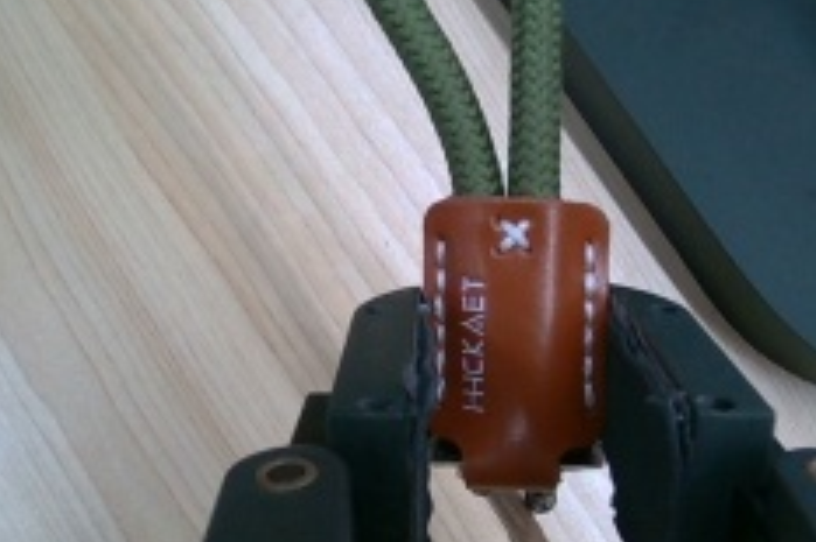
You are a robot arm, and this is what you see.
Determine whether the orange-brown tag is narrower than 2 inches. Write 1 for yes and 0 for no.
1
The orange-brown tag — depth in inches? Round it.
4 inches.
